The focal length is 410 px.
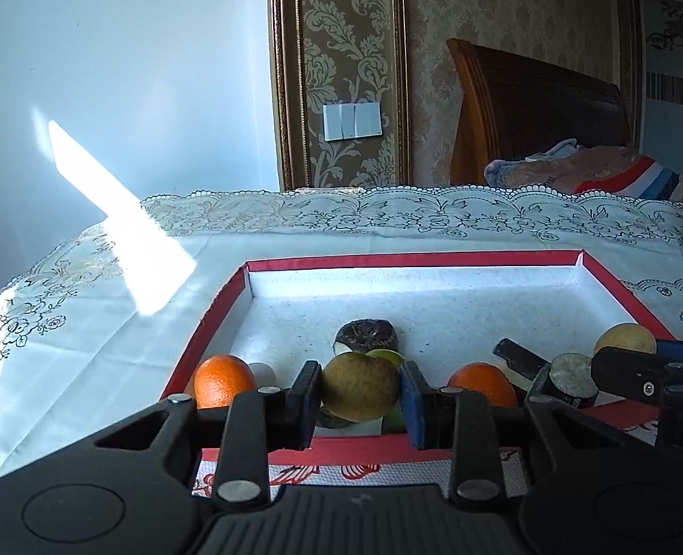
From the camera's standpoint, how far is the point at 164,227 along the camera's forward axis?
57.6 cm

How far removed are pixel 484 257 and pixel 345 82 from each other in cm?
75.0

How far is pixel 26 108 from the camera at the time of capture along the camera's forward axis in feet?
1.95

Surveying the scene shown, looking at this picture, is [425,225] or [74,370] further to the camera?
[425,225]

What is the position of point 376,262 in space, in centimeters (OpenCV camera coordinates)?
(3.0, -1.3, 34.8)

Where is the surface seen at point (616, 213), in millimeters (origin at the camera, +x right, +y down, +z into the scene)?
(440, -103, 543)

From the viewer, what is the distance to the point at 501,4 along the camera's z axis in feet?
4.00

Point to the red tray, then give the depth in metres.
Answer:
(212, 317), 0.282 metres

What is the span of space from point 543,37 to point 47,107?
6.092 ft

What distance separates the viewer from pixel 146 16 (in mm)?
660

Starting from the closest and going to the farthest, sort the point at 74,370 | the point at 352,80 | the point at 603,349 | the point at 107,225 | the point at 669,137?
the point at 603,349
the point at 74,370
the point at 107,225
the point at 352,80
the point at 669,137

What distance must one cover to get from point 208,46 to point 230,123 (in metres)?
0.19

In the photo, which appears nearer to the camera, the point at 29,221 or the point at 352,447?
the point at 352,447

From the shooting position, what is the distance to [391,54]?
967 mm

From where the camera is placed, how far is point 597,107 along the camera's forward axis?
68.31 inches

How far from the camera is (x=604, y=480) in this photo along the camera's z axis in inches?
2.09

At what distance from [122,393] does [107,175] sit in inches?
26.97

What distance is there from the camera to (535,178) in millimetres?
1056
